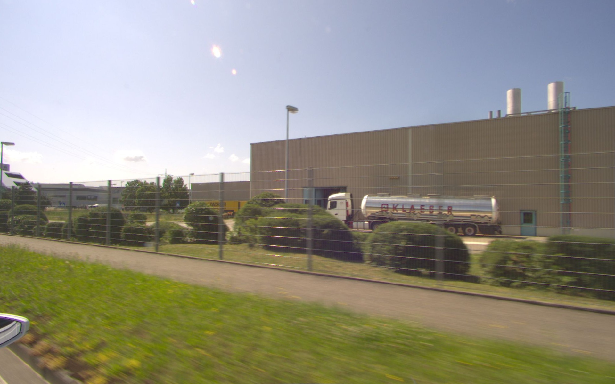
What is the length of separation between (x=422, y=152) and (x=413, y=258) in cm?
2546

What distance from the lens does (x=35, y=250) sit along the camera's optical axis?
26.8 ft

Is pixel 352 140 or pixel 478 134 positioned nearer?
pixel 478 134

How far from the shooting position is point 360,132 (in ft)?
114

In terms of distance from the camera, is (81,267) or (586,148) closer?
(81,267)

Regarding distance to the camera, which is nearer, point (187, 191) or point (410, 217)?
point (187, 191)

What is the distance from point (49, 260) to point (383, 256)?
8.00 meters

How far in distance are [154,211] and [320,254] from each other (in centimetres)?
504

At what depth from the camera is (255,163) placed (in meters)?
41.1

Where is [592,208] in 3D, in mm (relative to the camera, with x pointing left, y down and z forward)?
(-23056, 826, 25454)

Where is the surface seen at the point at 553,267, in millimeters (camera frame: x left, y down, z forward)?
(-5505, 1506, 7045)

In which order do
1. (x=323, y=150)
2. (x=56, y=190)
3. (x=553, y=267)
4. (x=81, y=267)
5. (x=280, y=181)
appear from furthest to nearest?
(x=280, y=181), (x=323, y=150), (x=56, y=190), (x=553, y=267), (x=81, y=267)

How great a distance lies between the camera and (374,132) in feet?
111

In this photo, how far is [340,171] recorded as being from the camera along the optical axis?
3553 centimetres

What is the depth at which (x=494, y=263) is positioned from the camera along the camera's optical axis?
7689mm

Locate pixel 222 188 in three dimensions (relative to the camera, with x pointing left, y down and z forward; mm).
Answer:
(2107, -226, 7779)

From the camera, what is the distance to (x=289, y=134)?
17559mm

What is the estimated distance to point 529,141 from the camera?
90.3 feet

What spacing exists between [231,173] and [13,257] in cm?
516

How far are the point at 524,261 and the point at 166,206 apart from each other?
921cm

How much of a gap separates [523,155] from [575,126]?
415cm

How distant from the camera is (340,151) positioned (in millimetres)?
35619

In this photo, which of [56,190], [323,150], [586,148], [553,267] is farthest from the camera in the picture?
[323,150]
